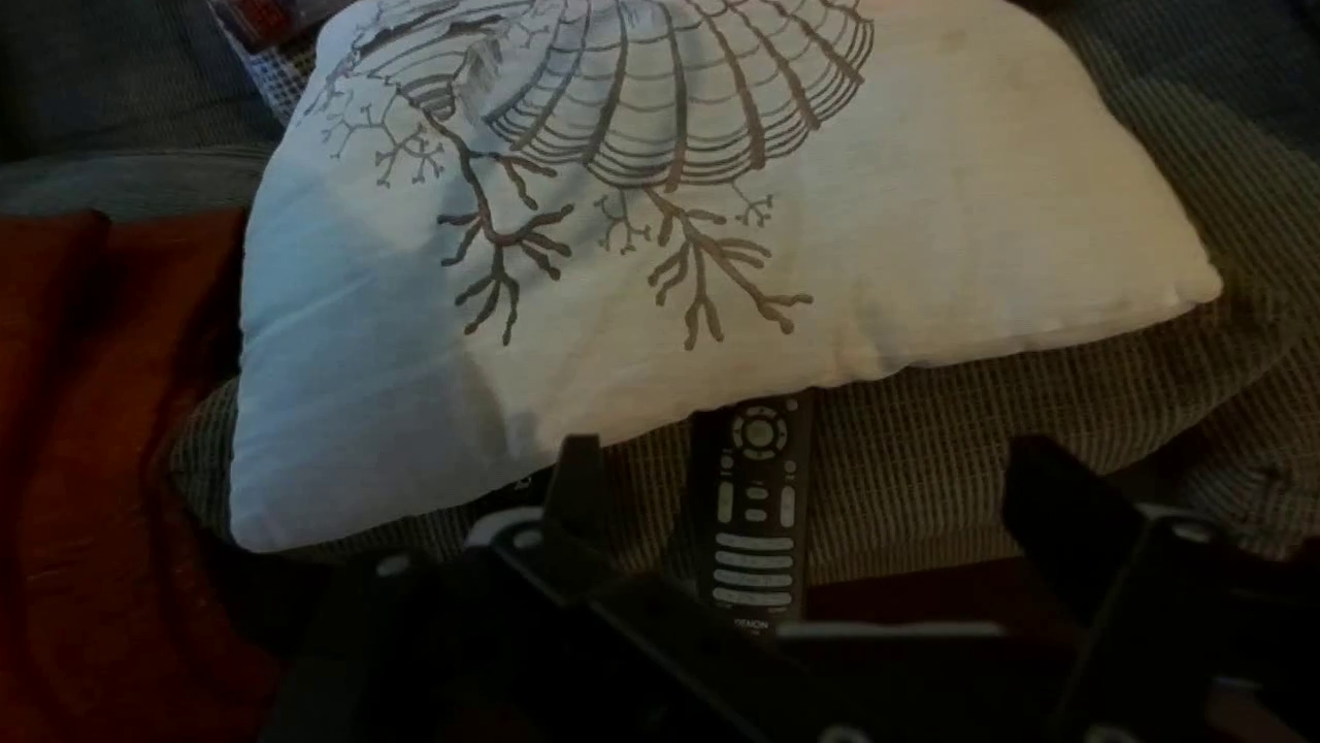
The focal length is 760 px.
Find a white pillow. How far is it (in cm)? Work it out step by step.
Pixel: (565, 254)
Opposite edges: (244, 297), (1087, 77)
Size in the image = √((1087 - 244)² + (297 - 77)²) = 871 px
True size ≈ 37.3 cm
Depth = focal length × true size / size in the image = 760 × 37.3 / 871 = 32.5 cm
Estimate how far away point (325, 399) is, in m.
0.30
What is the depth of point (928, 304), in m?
0.29
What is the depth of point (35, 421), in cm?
41.9
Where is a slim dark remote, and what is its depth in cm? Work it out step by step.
Pixel: (749, 476)
Opposite edges: (690, 508), (806, 513)
Size in the image = √((806 - 690)² + (513 - 508)²) = 116 px
True size ≈ 5.4 cm
Depth = focal length × true size / size in the image = 760 × 5.4 / 116 = 35.4 cm
